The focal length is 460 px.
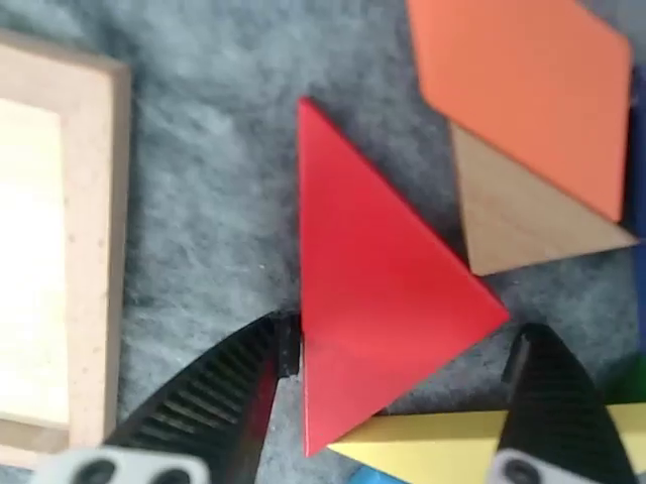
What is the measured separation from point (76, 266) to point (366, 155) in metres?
0.068

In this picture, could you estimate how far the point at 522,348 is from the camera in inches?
4.06

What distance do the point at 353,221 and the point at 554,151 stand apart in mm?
39

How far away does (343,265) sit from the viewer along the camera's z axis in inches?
3.92

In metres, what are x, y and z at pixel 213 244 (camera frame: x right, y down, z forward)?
(-0.025, 0.002, 0.108)

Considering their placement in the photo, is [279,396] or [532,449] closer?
[532,449]

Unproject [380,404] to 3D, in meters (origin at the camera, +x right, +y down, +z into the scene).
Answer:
(0.016, 0.043, 0.116)

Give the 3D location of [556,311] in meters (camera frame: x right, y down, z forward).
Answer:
(0.058, 0.018, 0.112)

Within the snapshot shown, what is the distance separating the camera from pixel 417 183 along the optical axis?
0.099 m

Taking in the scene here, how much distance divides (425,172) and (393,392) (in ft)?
0.181

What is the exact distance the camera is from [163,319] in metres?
0.120

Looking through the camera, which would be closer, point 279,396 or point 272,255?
point 272,255

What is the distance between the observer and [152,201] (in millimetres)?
103

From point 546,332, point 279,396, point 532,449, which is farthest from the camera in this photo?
point 279,396

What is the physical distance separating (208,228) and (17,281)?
52 mm

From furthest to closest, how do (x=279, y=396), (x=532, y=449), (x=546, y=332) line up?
(x=279, y=396), (x=546, y=332), (x=532, y=449)

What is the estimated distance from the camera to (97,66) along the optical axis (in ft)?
0.270

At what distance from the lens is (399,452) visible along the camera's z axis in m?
0.123

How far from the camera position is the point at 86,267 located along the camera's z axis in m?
0.101

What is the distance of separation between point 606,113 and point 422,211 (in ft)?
0.125

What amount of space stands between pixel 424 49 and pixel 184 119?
0.159 ft

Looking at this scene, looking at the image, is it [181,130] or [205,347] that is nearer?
[181,130]

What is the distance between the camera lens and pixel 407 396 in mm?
128
